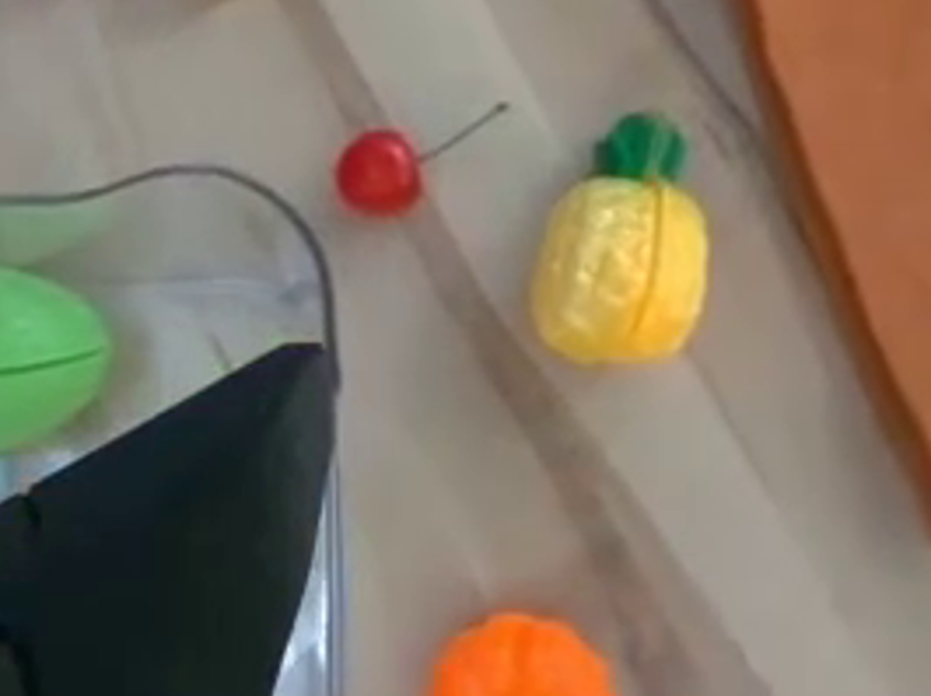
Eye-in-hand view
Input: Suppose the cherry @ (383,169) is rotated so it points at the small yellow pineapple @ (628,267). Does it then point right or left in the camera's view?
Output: right
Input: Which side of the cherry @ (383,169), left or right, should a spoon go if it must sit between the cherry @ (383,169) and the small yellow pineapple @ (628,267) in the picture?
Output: right
